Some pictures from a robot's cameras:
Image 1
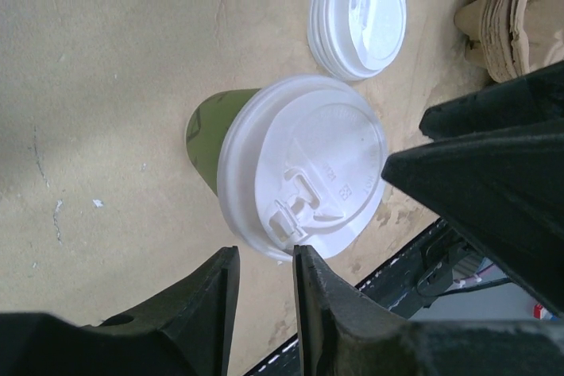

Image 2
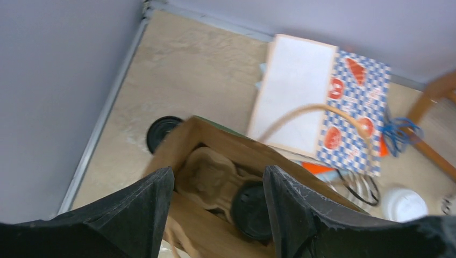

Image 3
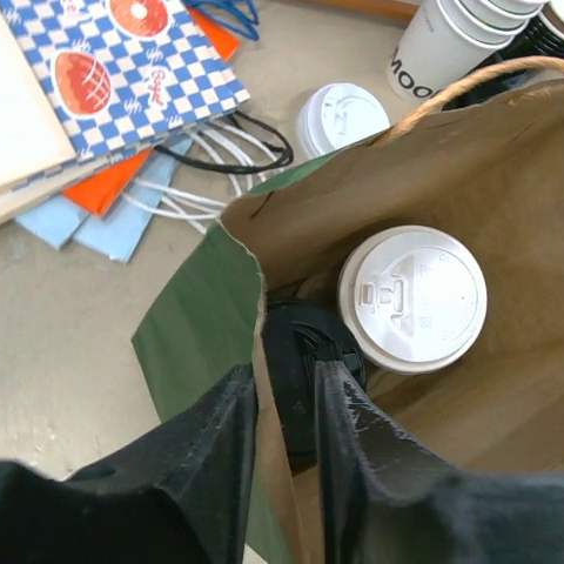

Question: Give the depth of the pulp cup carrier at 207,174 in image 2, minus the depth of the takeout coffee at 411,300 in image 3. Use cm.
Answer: 16.1

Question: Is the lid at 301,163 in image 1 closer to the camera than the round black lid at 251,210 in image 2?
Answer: Yep.

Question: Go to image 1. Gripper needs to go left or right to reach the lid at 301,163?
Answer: right

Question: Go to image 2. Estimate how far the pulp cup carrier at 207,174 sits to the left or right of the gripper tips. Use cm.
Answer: left by 4.0

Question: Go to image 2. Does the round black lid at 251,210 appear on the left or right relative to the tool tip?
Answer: right

